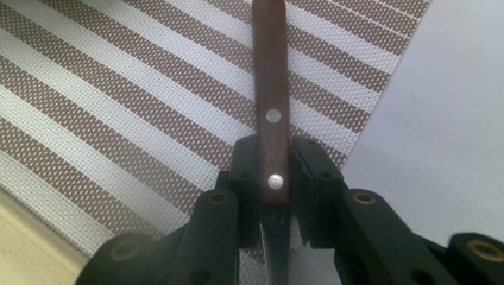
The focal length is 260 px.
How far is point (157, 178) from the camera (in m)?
0.109
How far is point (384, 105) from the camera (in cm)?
11.5
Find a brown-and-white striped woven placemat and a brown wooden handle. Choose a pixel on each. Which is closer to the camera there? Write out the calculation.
Brown-and-white striped woven placemat: pixel (126, 80), depth ≈ 12.1 cm
Brown wooden handle: pixel (273, 128), depth ≈ 8.9 cm
Depths: 8.9 < 12.1
Closer: brown wooden handle
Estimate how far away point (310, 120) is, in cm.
11.4
